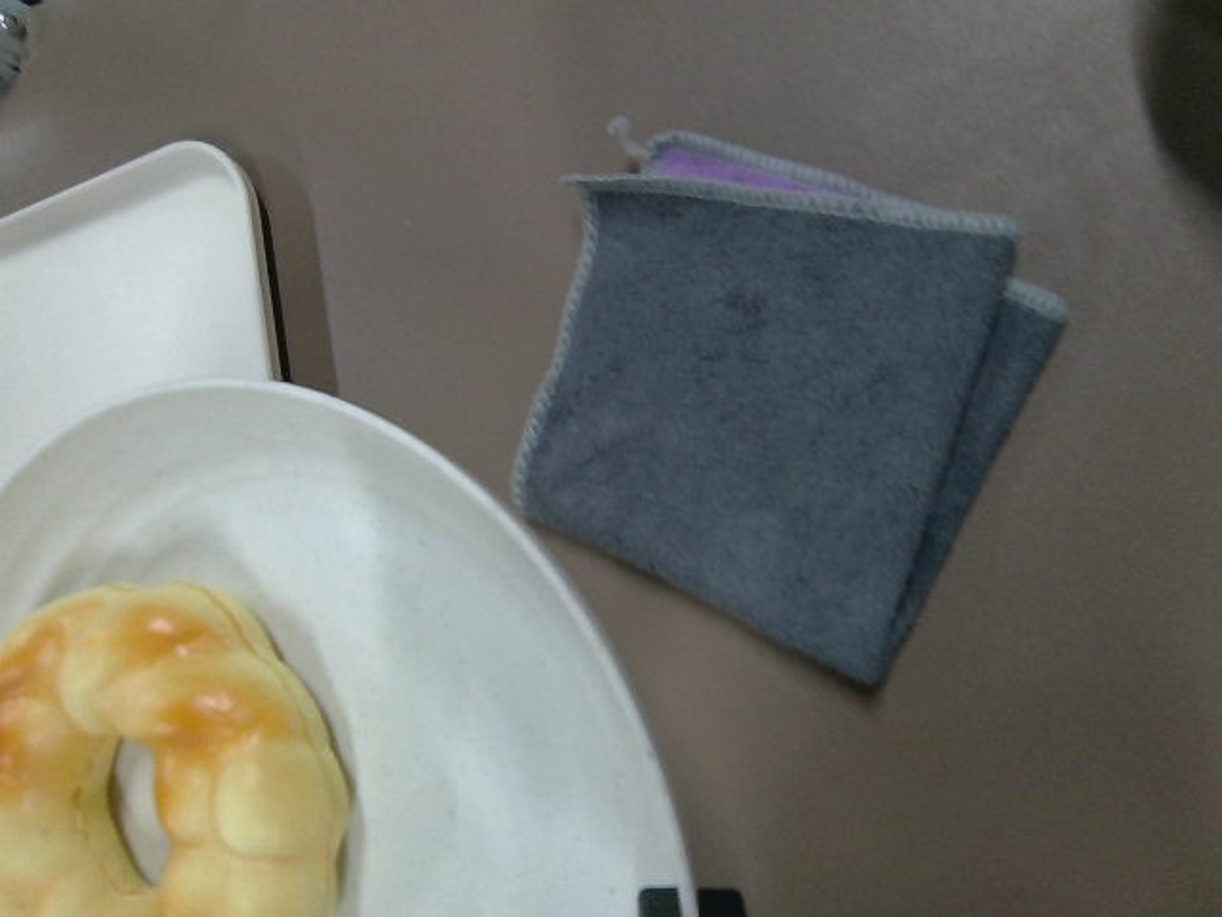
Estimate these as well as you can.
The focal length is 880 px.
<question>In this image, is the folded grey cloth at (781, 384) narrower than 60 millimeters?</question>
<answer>no</answer>
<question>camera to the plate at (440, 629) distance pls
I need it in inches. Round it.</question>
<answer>7 inches</answer>
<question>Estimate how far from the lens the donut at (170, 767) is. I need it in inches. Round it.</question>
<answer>7 inches</answer>
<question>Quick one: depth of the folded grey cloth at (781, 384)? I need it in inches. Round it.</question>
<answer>10 inches</answer>
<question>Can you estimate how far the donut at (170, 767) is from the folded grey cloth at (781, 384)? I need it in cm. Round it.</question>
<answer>18 centimeters</answer>
